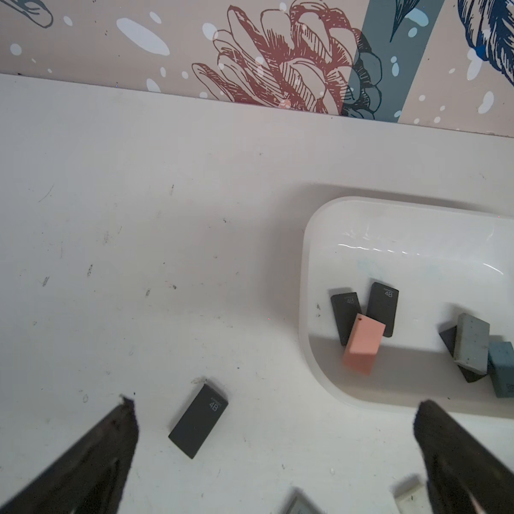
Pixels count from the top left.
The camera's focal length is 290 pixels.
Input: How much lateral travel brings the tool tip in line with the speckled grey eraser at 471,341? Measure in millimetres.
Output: 179 millimetres right.
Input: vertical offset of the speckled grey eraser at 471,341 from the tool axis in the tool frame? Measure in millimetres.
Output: 96 millimetres down.
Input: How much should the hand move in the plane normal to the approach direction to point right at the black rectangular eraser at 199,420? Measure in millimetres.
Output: 58 millimetres left, 128 millimetres down.
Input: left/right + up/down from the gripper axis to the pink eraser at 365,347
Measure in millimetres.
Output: 81 millimetres right, 95 millimetres down.
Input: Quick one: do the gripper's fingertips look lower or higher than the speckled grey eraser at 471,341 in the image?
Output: Lower.
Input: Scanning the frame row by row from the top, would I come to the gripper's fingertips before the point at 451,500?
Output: Yes.
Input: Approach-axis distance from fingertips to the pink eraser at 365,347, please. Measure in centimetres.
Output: 12.6 centimetres.
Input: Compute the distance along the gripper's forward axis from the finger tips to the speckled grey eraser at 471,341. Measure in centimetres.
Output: 13.4 centimetres.
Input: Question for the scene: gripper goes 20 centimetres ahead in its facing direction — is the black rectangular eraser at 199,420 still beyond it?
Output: No.
